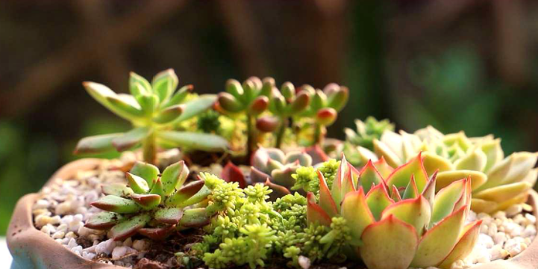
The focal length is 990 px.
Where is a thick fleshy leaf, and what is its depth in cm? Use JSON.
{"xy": [195, 140], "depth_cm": 50.5}
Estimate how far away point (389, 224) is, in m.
0.394
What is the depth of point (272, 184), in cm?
45.5
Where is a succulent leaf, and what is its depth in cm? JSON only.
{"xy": [129, 226], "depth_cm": 43.0}
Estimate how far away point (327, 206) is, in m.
0.416
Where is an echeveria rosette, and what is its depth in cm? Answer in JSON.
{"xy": [151, 117], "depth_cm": 49.8}
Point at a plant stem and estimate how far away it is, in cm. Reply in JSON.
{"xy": [149, 149], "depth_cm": 51.8}
